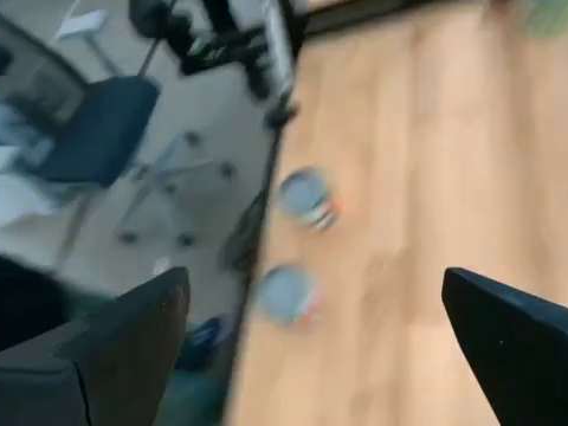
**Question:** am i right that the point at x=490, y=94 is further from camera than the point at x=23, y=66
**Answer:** no

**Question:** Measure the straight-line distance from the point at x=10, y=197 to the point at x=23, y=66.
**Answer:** 609 millimetres

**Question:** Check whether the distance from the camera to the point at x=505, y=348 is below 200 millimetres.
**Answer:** yes

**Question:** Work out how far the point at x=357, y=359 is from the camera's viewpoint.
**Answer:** 411 millimetres

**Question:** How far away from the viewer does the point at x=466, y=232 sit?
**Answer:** 422 millimetres

